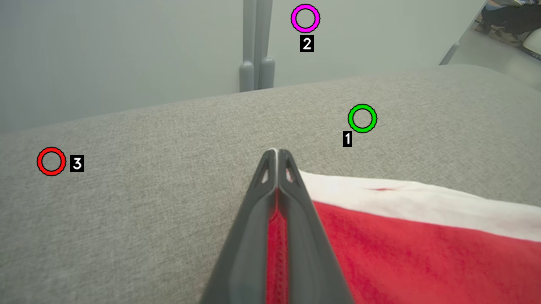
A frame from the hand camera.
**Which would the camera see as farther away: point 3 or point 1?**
Between point 3 and point 1, the more distant from the lens is point 1.

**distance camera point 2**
Seen from the camera, point 2 lies at a depth of 19.0 inches.

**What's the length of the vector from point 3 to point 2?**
The straight-line distance between point 3 and point 2 is 20.7 inches.

